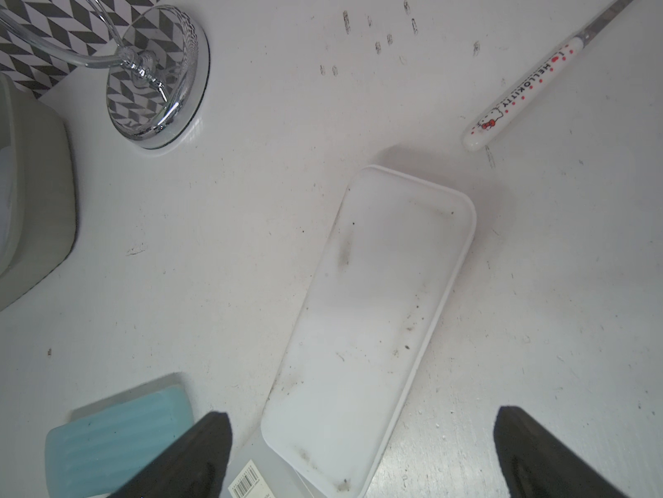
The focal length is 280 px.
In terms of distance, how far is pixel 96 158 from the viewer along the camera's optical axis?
1.215 feet

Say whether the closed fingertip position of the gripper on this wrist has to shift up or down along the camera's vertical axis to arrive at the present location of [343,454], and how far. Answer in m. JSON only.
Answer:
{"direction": "down", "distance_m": 0.071}

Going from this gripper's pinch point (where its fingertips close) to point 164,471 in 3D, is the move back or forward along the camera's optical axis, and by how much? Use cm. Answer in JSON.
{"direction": "back", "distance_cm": 2.6}

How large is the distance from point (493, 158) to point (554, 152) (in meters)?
0.03

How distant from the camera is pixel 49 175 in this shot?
0.35m

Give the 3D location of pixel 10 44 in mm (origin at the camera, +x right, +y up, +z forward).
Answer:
(-438, 259, 393)

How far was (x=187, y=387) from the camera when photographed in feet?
0.89

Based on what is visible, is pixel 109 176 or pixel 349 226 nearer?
pixel 349 226

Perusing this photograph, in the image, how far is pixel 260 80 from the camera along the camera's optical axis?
0.28 metres

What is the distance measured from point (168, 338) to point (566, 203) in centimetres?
35.4

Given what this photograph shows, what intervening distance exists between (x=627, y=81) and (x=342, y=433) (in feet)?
0.88

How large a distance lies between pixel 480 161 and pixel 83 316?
18.08 inches

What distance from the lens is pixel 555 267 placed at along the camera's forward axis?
17.0 centimetres

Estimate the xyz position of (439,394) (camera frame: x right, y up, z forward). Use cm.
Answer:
(7.4, -9.2, 18.6)

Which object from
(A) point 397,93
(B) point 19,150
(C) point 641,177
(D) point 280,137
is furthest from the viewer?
(B) point 19,150

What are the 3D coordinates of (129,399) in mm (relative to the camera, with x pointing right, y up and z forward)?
(-219, -153, 302)

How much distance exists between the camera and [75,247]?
36.8 centimetres

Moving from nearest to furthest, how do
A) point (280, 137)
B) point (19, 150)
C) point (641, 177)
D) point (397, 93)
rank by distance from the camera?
point (641, 177), point (397, 93), point (280, 137), point (19, 150)

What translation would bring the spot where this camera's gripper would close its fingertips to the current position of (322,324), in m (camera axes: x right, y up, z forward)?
(-0.012, 0.004, 0.099)

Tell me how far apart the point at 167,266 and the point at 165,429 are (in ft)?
0.48

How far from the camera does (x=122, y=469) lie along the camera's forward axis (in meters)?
0.27

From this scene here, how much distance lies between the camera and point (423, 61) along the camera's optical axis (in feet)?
0.71

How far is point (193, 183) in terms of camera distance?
298 millimetres

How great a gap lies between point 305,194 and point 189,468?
0.20 metres

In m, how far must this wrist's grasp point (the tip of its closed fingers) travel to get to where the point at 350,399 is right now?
0.09

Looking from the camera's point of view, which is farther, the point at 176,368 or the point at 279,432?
the point at 176,368

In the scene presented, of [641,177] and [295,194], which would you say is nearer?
[641,177]
